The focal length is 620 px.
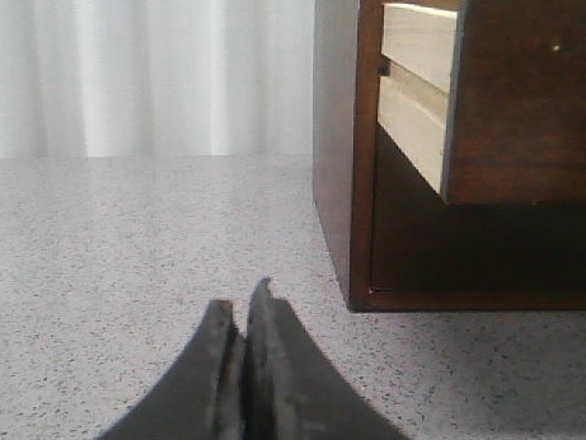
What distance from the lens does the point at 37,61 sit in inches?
28.84

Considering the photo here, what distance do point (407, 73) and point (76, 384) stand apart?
219 mm

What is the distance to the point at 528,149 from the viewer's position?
0.682 feet

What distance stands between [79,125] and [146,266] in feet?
1.28

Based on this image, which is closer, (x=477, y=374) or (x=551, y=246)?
(x=477, y=374)

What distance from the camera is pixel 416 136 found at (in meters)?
0.26

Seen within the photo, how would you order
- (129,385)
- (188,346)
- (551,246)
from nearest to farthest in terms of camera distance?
(188,346), (129,385), (551,246)

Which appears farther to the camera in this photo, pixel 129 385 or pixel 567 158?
pixel 129 385

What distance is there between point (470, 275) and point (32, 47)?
0.59 m

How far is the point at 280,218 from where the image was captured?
546 millimetres

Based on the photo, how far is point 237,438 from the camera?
8.5 cm

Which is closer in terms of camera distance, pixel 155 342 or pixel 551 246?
pixel 155 342

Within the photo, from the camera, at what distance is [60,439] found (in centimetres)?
26.4

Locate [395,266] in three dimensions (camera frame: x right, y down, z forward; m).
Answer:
(0.059, 0.027, 0.367)

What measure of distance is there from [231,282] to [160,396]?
0.33 metres

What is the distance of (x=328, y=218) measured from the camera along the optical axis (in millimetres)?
474

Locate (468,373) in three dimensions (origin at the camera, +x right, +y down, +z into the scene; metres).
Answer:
(0.086, 0.075, 0.318)

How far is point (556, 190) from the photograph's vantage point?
0.696ft

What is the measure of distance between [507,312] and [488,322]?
0.02 m

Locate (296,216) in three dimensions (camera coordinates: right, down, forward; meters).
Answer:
(0.003, -0.003, 0.550)

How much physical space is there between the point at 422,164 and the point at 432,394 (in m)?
0.12

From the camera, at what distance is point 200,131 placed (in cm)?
78.0

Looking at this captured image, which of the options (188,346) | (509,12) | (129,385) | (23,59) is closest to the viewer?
(188,346)
